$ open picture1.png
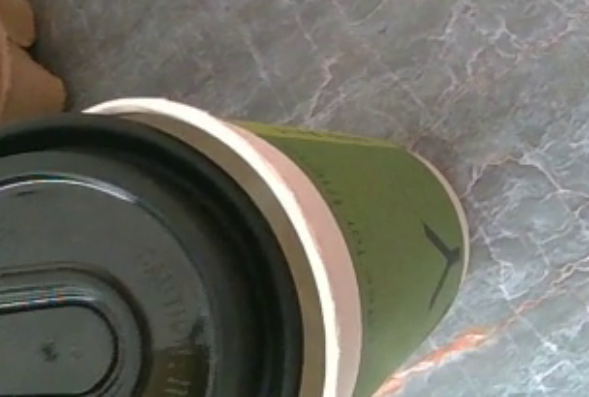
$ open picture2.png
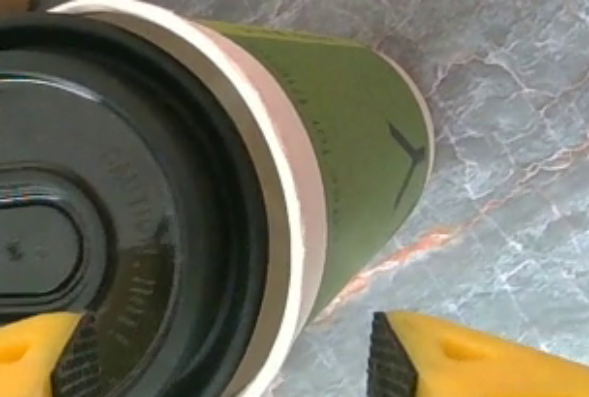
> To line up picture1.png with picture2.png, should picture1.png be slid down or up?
up
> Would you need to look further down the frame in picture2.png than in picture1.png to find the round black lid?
no
